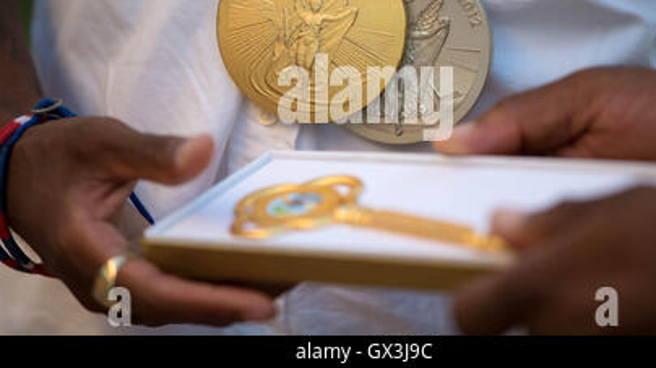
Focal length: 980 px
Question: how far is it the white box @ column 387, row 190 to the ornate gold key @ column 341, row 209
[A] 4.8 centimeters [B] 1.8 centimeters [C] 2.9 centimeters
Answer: C

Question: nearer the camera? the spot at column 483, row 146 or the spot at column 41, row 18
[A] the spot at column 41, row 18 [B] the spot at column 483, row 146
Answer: B

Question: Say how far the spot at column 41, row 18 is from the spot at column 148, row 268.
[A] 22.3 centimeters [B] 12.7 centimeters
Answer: A

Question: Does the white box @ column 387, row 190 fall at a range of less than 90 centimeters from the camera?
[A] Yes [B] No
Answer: A

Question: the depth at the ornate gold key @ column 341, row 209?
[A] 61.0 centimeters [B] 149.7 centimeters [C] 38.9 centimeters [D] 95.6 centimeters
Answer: C

